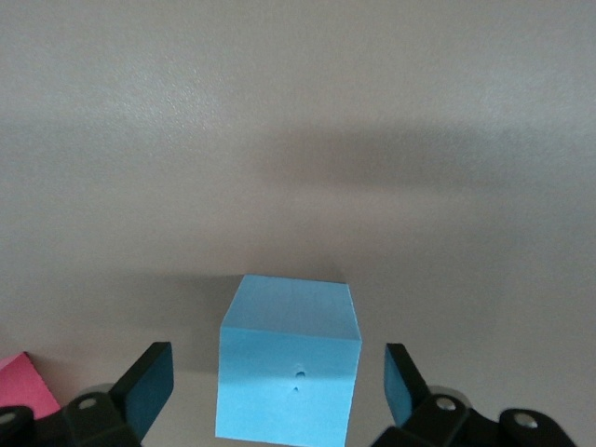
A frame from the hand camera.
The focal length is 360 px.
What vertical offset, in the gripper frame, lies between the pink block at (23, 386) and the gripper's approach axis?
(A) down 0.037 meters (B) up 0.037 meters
A
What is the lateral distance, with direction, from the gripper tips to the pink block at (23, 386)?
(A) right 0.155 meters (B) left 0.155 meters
B
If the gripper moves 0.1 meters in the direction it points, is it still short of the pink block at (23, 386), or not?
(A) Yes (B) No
B
